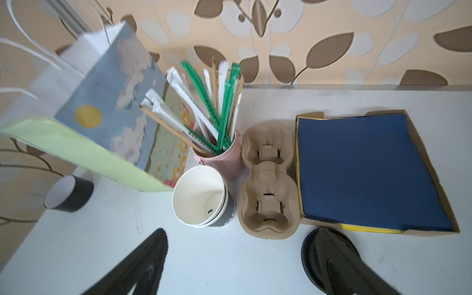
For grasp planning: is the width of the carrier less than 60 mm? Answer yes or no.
no
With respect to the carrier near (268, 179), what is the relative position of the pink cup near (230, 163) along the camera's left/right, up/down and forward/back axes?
73 mm to the left, 23 mm up, 27 mm forward
